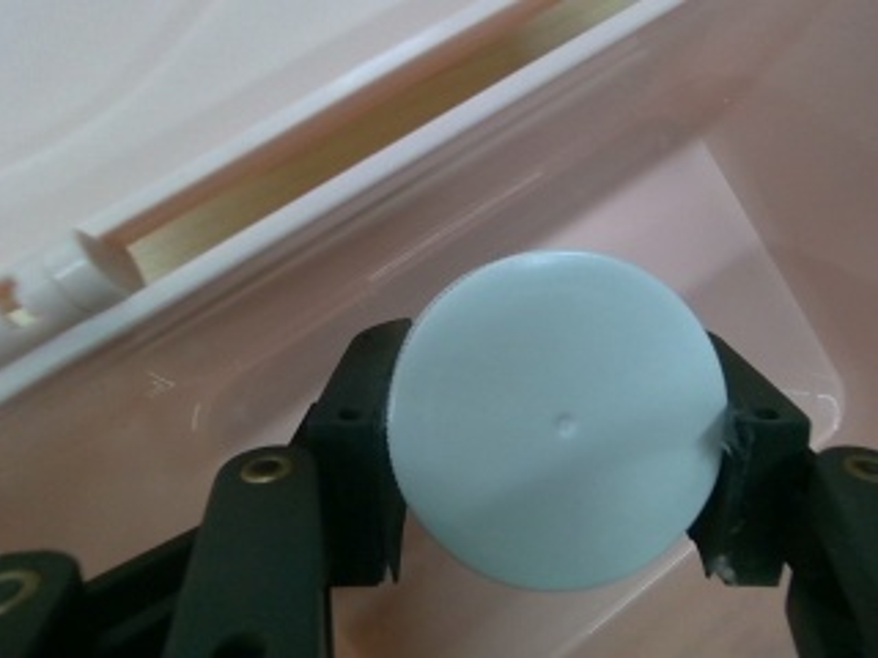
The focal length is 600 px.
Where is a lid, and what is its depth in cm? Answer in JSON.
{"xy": [72, 108], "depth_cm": 9.2}
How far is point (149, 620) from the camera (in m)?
0.063
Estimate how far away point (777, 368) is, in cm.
22.7
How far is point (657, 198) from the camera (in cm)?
21.6
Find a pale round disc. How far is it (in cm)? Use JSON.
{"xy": [558, 404], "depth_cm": 7.6}
